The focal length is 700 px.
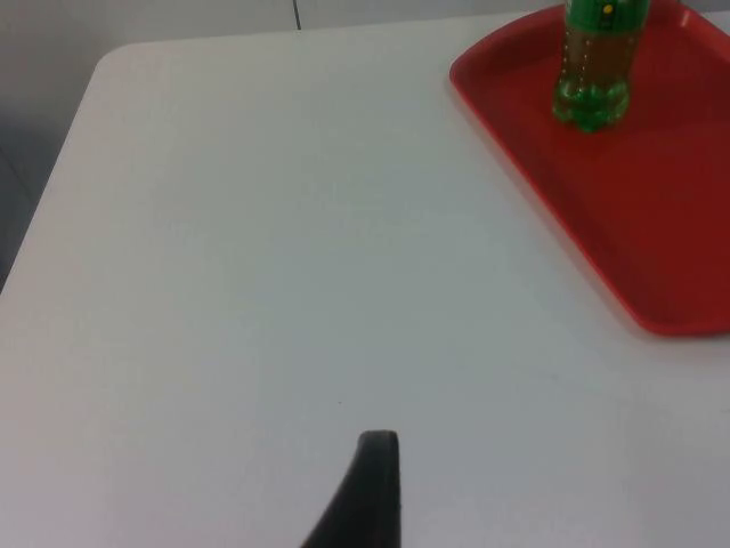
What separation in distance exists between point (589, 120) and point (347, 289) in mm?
258

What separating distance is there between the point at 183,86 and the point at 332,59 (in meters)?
0.150

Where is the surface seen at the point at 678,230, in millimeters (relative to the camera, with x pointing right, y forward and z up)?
(227, 520, 42)

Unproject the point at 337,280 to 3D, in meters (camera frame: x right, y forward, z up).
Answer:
(-0.024, 0.515, 0.005)

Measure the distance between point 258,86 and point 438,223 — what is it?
26.0cm

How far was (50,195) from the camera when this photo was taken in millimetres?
604

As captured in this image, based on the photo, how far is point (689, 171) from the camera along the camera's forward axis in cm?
55.7

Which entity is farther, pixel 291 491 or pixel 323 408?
pixel 323 408

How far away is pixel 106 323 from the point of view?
50.7cm

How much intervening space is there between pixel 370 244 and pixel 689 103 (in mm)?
313

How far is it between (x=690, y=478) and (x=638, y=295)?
132 mm

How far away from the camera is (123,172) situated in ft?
2.019

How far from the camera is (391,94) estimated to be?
659 mm

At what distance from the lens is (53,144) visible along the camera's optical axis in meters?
0.849

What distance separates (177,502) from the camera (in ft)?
1.361

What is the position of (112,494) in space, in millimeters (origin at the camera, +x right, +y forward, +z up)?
(-153, 421, -124)

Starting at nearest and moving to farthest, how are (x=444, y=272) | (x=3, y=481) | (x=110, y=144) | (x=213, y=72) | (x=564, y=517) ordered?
(x=564, y=517) → (x=3, y=481) → (x=444, y=272) → (x=110, y=144) → (x=213, y=72)

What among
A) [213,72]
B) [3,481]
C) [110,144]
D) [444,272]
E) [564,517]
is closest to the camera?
[564,517]

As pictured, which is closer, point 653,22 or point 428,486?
point 428,486

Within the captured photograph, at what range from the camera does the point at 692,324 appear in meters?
0.450

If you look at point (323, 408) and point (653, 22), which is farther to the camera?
point (653, 22)

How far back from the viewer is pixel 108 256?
55.1cm

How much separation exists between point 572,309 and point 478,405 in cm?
10.1
